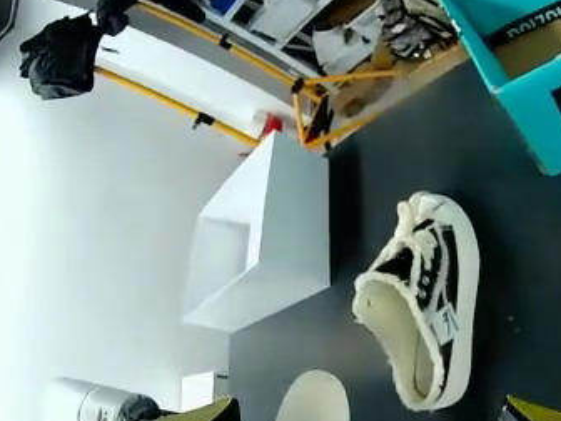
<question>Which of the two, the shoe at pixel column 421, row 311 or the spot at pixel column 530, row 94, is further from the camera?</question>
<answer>The shoe at pixel column 421, row 311, by depth.</answer>
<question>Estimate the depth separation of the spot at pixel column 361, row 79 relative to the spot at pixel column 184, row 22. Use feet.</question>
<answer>Around 1.1 feet, I think.</answer>
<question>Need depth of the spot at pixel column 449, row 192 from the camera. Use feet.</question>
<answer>About 1.4 feet.</answer>
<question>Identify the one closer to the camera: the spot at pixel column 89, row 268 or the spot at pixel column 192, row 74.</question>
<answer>It's the spot at pixel column 89, row 268.</answer>
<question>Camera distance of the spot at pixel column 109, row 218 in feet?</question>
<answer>It's 5.6 feet away.</answer>
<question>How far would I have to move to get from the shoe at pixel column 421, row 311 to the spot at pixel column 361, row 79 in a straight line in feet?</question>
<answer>It's about 7.0 feet.</answer>
